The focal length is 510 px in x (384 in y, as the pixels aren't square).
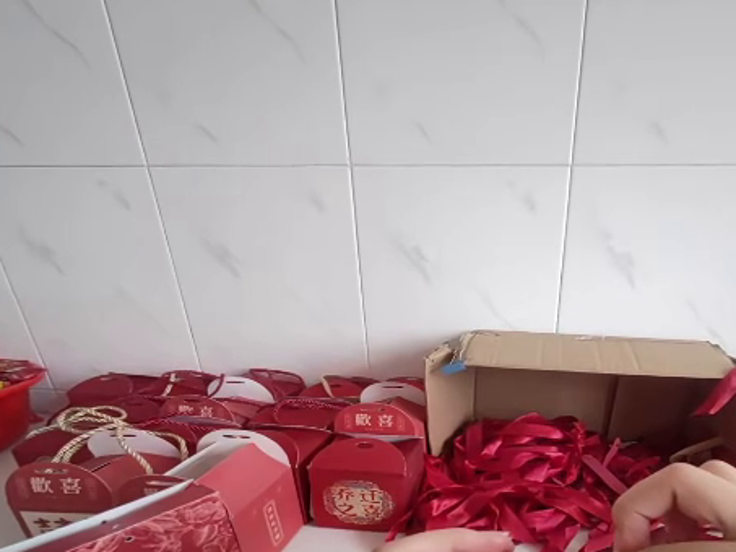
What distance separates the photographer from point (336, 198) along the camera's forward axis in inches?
27.38

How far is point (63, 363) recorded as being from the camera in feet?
2.927

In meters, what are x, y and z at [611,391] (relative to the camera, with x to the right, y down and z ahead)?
(0.318, 0.192, 0.615)

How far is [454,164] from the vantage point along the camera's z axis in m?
0.646

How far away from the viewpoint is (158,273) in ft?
2.638

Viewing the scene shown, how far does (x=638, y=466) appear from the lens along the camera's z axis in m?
0.484

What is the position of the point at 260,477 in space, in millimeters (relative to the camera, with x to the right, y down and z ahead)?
(-94, 221, 419)

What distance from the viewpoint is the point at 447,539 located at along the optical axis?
16.2 cm

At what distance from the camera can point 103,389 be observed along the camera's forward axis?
0.754 meters

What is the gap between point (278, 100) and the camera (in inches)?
27.49

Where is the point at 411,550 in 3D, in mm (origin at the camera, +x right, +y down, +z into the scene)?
(12, 127, 158)

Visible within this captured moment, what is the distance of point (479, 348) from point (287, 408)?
0.775 ft

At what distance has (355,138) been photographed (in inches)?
26.61
